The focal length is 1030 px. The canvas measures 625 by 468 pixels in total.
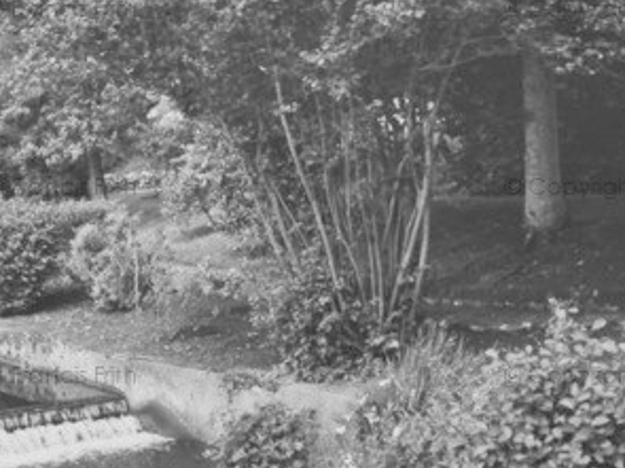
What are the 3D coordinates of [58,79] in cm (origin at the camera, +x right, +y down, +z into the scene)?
(-230, -140, 936)

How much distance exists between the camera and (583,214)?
12.5 meters

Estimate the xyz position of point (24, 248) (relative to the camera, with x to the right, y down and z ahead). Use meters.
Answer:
(-4.03, 0.20, 14.61)

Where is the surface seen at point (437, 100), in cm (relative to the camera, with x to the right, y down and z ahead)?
(111, -118, 904)

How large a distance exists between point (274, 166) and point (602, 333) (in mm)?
3508

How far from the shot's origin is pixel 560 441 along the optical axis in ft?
17.5

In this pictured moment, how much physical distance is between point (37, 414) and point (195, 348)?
5.73 ft

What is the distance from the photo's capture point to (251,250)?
46.0 ft

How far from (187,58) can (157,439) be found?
3.72 m

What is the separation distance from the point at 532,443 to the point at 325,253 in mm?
4539

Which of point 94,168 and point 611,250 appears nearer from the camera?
point 611,250

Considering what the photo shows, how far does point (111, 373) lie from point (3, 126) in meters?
13.6

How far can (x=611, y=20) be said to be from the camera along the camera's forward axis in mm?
9729

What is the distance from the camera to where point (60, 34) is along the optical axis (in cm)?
911

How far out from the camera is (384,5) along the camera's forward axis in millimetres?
7726

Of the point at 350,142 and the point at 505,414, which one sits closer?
the point at 505,414

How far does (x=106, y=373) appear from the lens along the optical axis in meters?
11.3

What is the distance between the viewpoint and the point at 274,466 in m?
7.41

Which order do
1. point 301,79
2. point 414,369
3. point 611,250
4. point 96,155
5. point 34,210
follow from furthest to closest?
point 96,155 > point 34,210 > point 611,250 > point 301,79 > point 414,369

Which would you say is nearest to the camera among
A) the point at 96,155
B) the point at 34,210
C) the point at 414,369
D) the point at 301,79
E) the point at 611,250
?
the point at 414,369

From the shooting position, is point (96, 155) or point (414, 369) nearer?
point (414, 369)

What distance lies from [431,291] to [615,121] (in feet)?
13.2

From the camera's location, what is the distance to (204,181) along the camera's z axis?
44.0 ft
